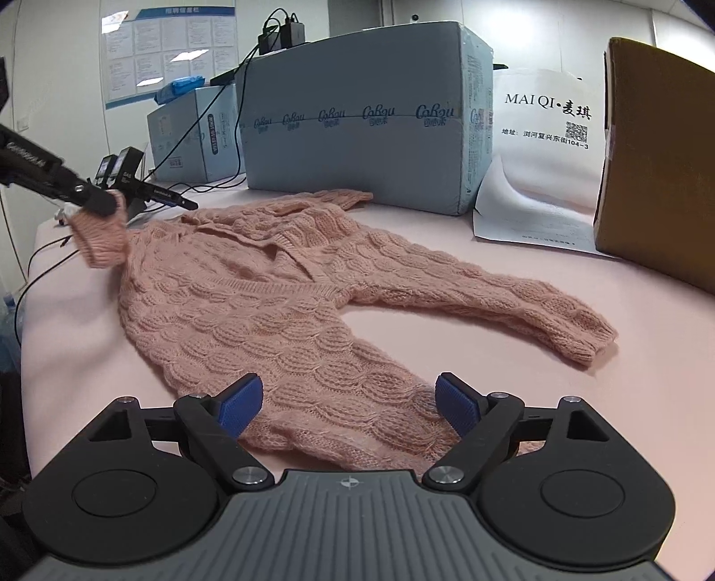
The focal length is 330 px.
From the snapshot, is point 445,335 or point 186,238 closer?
point 445,335

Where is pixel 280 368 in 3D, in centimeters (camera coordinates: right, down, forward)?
(-3.9, 4.2, 19.4)

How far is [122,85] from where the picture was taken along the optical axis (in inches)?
62.87

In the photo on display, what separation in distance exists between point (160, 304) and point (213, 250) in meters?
0.119

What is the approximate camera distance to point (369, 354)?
193mm

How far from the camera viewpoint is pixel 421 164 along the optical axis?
434 millimetres

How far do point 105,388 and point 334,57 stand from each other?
0.521m

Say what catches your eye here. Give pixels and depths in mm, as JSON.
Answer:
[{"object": "pink desk", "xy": [603, 380], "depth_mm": 168}, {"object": "pink knit sweater", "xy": [285, 312], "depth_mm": 233}]

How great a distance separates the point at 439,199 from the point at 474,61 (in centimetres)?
21.1

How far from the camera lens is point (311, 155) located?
1.780 feet

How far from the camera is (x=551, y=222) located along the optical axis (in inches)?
16.86

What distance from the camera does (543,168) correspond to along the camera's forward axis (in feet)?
1.642

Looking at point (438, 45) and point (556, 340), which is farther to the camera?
point (438, 45)

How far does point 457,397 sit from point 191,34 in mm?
3010

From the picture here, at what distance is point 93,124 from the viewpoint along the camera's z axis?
154.7 centimetres

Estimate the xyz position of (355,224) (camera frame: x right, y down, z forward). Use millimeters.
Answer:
(9, -84, 375)

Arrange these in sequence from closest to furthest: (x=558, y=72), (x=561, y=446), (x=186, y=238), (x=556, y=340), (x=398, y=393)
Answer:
1. (x=561, y=446)
2. (x=398, y=393)
3. (x=556, y=340)
4. (x=186, y=238)
5. (x=558, y=72)

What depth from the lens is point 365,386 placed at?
17.6cm
